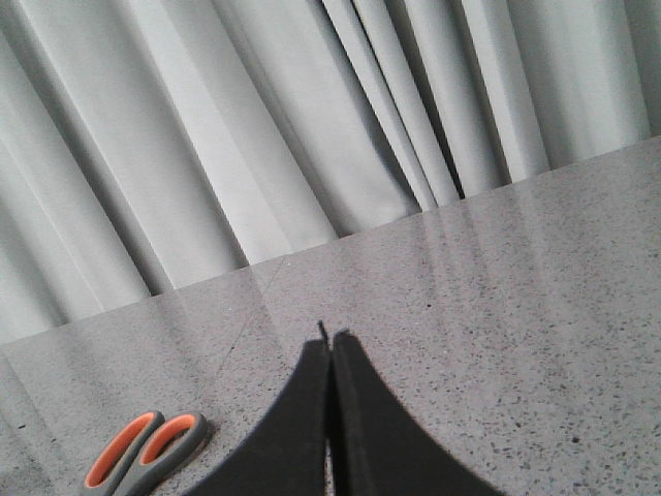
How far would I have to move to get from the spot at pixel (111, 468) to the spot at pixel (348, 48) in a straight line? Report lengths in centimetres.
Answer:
48.9 centimeters
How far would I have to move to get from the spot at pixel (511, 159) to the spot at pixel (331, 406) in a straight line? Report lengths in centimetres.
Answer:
59.9 centimeters
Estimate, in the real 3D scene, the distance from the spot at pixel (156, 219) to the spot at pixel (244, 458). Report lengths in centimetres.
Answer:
66.6 centimeters
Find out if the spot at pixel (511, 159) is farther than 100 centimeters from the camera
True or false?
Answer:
false
